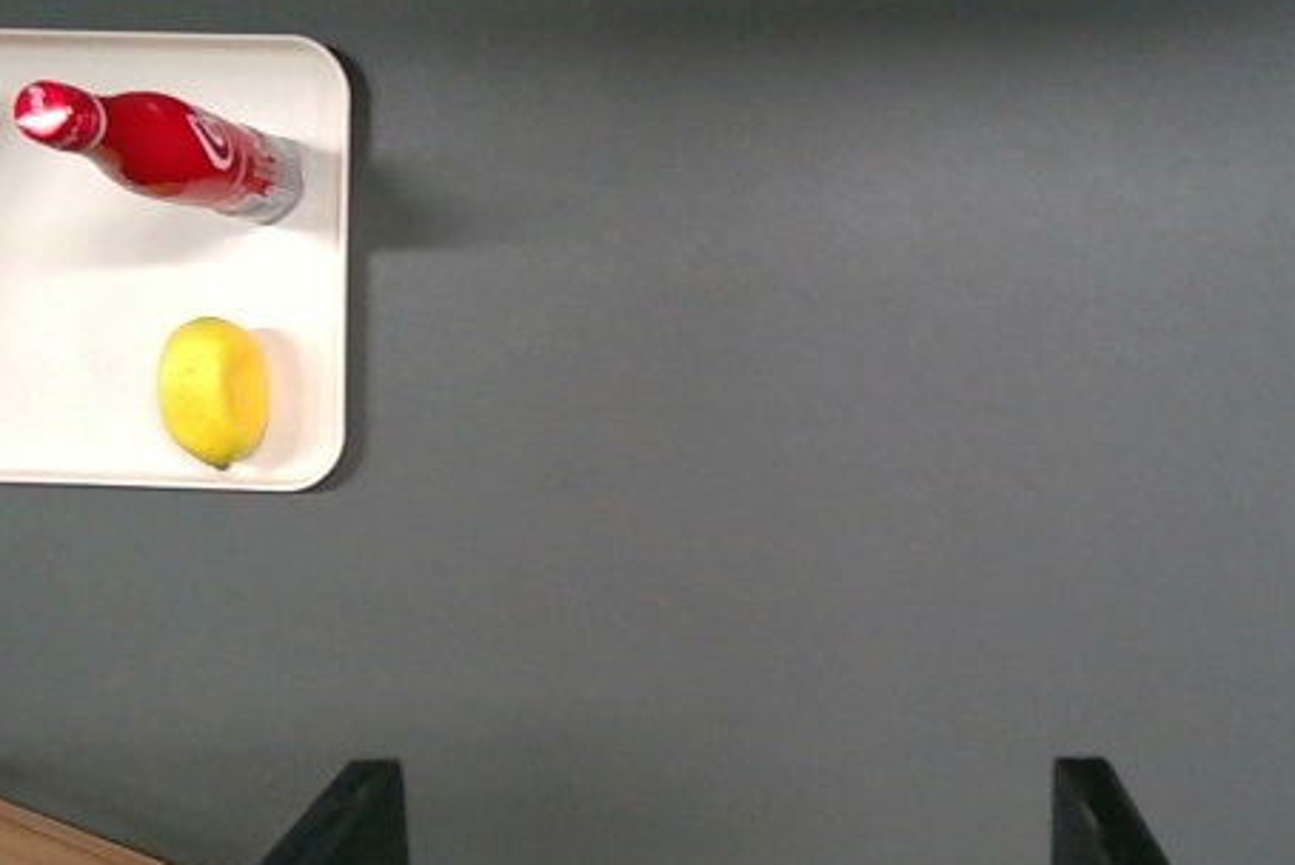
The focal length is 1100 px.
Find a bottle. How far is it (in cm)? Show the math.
Pixel: (166, 149)
Endpoints: (140, 191), (176, 101)
Size in pixels = sqrt((176 - 140)**2 + (191 - 101)**2) = 97 px
Physical size ~ 4.7 cm
Depth = focal length * physical size / size in pixels = 1100 * 4.7 / 97 = 53.3 cm
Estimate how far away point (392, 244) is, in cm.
64.8
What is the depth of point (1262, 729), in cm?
65.5
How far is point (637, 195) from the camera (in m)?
0.647
